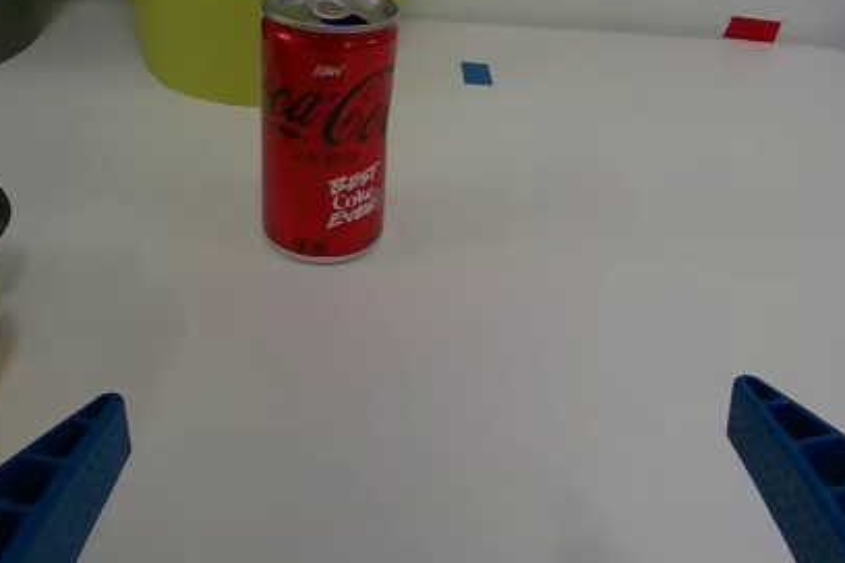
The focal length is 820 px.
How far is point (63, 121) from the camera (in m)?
0.43
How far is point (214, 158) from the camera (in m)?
0.41
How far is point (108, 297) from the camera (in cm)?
30.9
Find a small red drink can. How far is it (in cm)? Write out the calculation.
Pixel: (328, 125)
Opposite edges: (261, 124), (388, 124)
Size in the image = 388 - 261 = 127 px
Real size ≈ 4.9 cm
Distance = focal length × real size / size in the image = 820 × 4.9 / 127 = 31.6 cm
